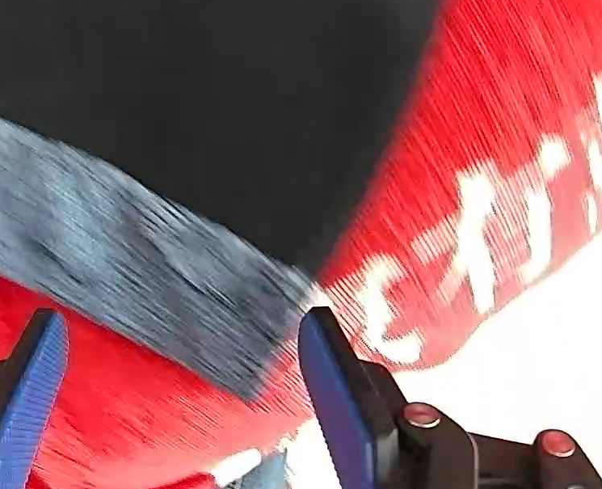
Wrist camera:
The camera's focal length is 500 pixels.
[request] Let me know the depth of pixel x=554, y=91.
[reply] 15 cm.
[request] Need depth of pixel x=302, y=44 from the camera.
[reply] 14 cm.
[request] Depth to pixel x=35, y=364, please.
[reply] 9 cm.
[request] In this picture, how far from the camera is pixel x=190, y=178?
[reply] 15 cm.
